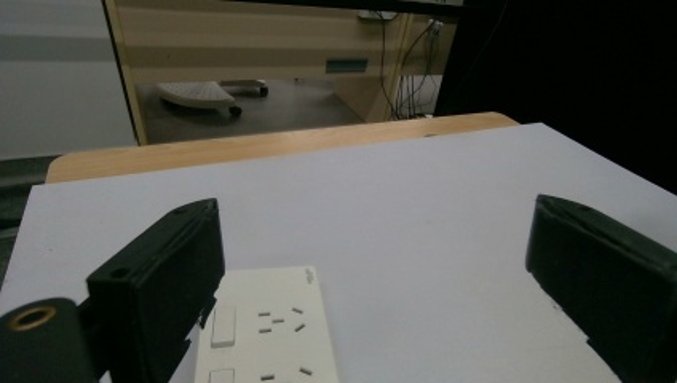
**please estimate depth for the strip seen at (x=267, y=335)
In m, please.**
I'd estimate 0.230 m.

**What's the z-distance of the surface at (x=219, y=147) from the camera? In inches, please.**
Roughly 19.4 in from the viewpoint.

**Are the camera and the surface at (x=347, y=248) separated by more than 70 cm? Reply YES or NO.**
NO.

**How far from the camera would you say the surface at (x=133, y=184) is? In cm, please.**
37.3 cm.

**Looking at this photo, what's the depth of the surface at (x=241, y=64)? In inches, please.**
Roughly 59.6 in.

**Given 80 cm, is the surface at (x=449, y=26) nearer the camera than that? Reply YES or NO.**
NO.

